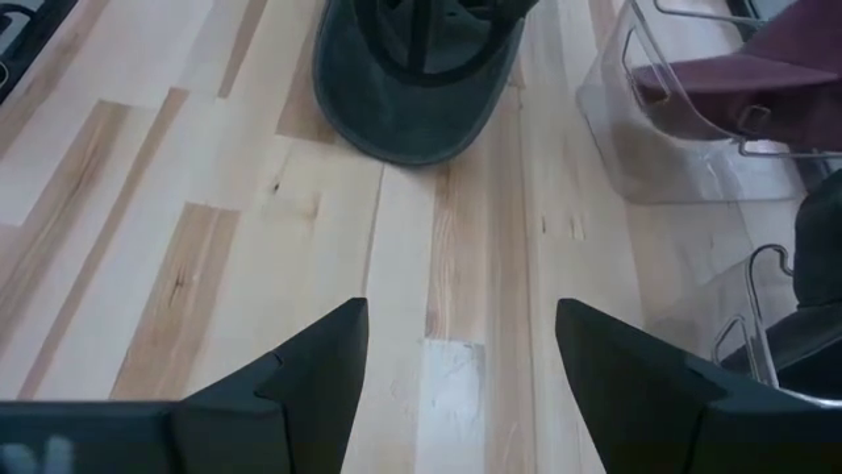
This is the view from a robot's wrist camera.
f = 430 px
Q: Move the jaws to point at the maroon hat: how far each way?
A: right: 22.9 centimetres / up: 4.9 centimetres
Q: Move the jaws to point at the brim located at (413, 124): how far each way?
A: left: 1.8 centimetres / up: 2.0 centimetres
Q: Along the gripper's pointing direction, would the brim located at (413, 124) lie beyond a 13 centimetres advance? Return a boolean.
A: true
Q: How much farther forward along the tool axis is the maroon hat than the fingertips?
A: approximately 21.7 centimetres
